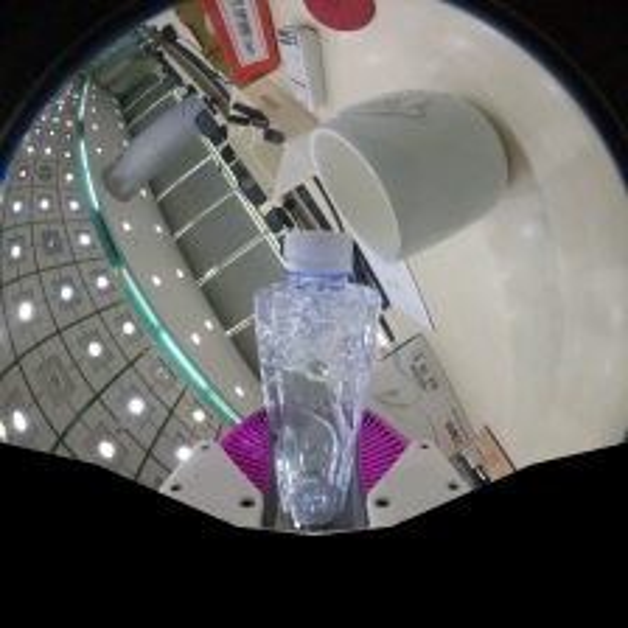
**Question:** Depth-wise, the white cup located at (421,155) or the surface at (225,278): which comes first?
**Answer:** The white cup located at (421,155) is closest.

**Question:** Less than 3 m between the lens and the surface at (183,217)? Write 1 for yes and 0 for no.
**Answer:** 0

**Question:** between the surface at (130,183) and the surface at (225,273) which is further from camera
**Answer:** The farther one is the surface at (225,273).

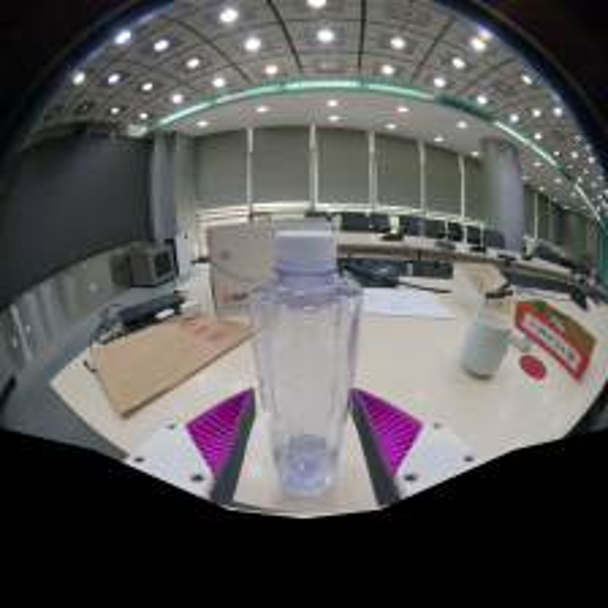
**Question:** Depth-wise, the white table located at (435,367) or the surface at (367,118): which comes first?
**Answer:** The white table located at (435,367) is closest.

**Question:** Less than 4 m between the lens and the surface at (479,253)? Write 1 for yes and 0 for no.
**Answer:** 1

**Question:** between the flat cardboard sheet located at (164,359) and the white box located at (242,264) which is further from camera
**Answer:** The farther one is the white box.

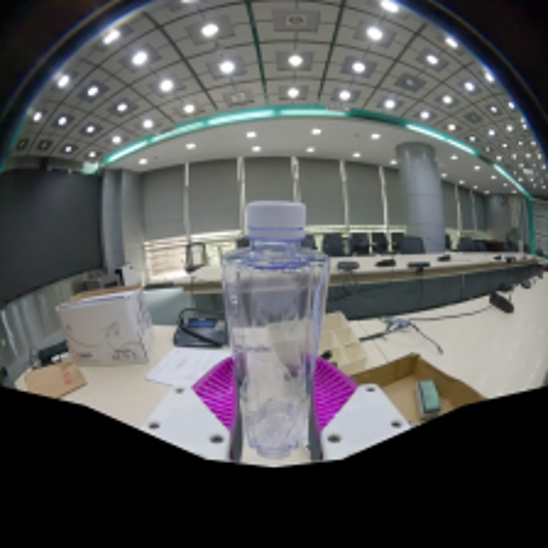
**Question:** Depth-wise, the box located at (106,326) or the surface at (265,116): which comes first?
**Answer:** The box located at (106,326) is closest.

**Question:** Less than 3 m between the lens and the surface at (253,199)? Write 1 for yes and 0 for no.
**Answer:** 0

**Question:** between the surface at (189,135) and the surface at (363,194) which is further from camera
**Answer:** The farther one is the surface at (363,194).

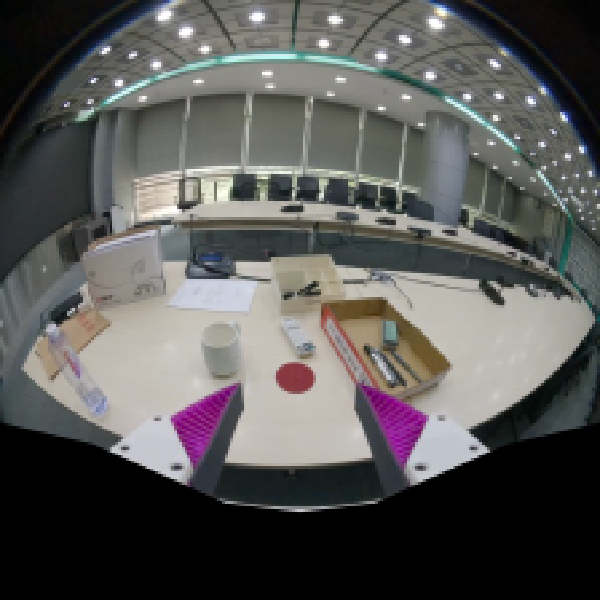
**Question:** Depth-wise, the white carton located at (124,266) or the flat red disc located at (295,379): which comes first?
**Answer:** The flat red disc is closest.

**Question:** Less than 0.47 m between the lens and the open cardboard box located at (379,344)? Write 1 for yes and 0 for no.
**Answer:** 0

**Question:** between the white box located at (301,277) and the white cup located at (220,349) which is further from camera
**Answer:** The farther one is the white box.

